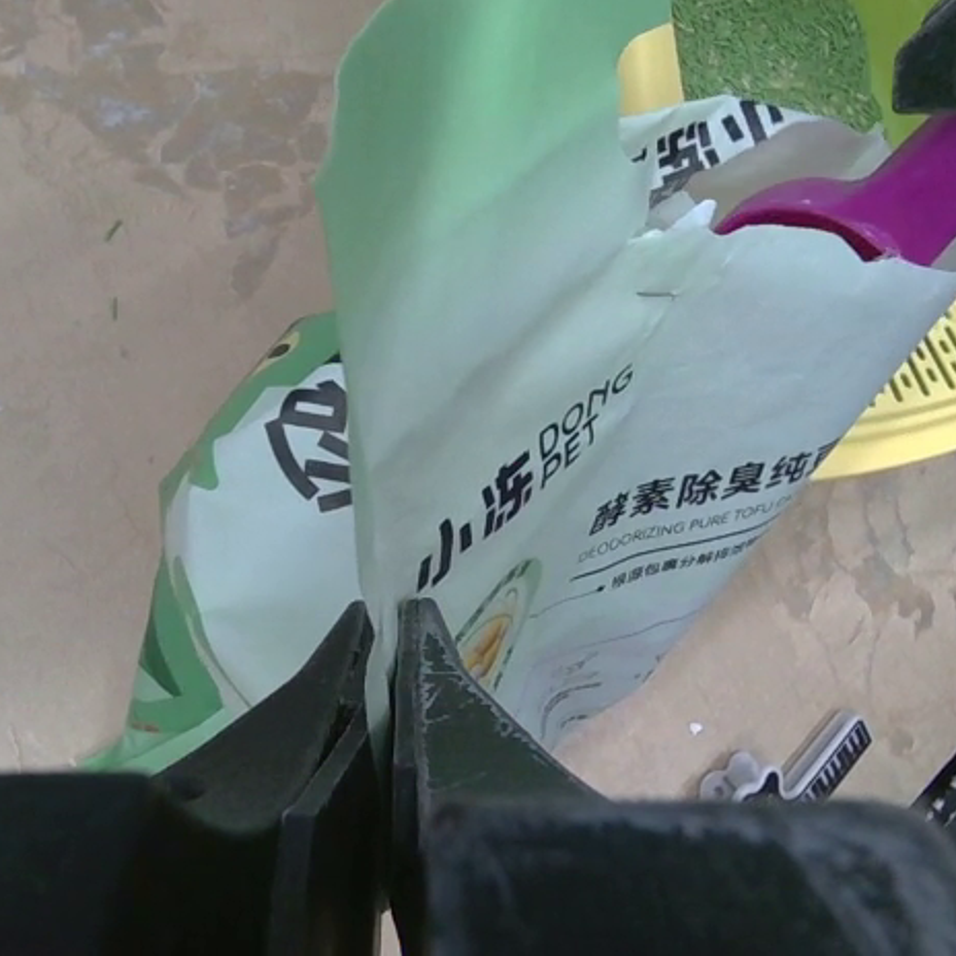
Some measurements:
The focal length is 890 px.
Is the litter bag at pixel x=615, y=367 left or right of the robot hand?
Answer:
right
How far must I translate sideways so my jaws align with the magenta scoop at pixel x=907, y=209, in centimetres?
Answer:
11.0 to the right
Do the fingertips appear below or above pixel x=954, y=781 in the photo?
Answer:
above
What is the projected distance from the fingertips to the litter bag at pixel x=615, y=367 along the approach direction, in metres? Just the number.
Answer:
0.049
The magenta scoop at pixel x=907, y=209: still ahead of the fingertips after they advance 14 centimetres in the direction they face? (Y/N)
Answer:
N
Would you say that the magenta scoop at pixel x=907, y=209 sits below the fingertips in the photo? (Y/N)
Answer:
N
